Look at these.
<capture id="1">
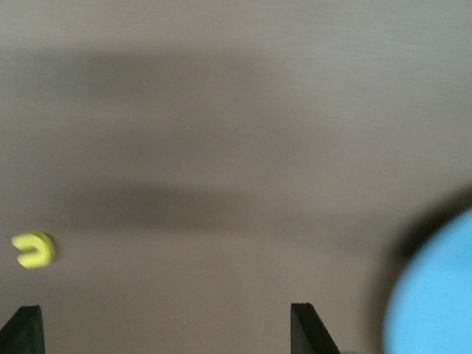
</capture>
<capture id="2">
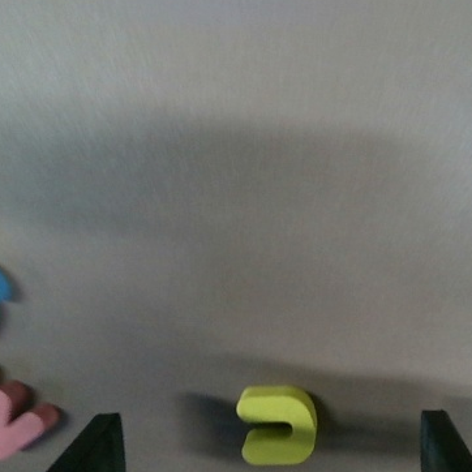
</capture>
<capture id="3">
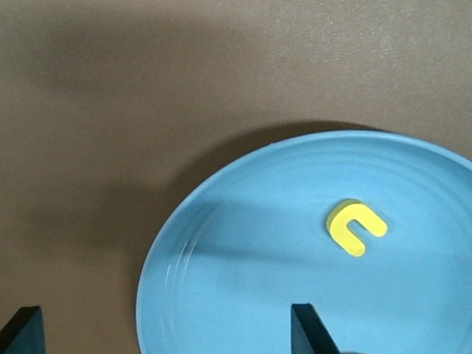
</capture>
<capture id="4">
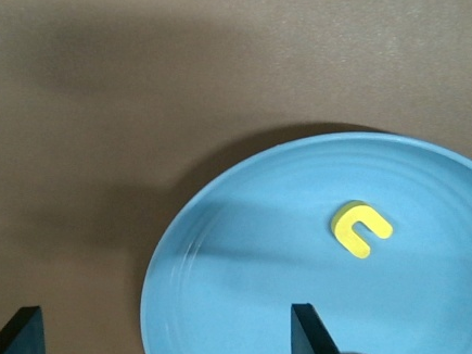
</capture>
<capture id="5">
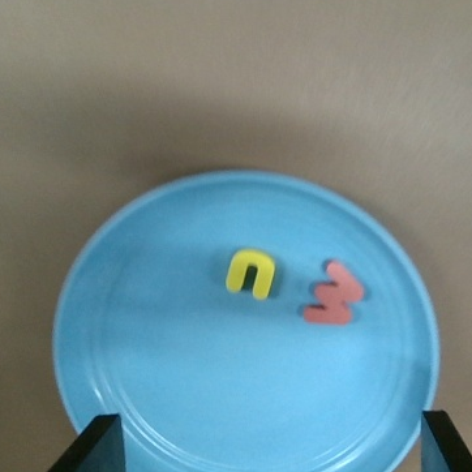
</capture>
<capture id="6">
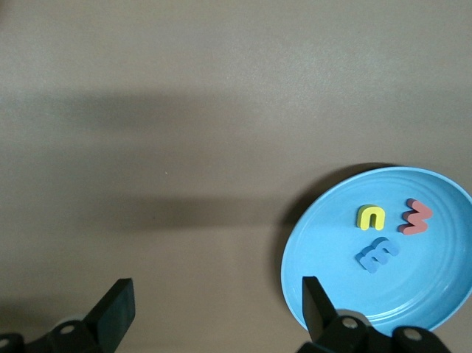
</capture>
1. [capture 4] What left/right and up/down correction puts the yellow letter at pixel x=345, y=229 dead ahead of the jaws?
Right: 3.3 in; up: 0.8 in.
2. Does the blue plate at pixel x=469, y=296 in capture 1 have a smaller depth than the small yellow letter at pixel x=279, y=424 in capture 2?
No.
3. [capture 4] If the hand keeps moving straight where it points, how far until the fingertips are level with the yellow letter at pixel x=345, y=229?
About 1.6 in.
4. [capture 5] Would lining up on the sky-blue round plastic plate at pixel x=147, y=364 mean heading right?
No.
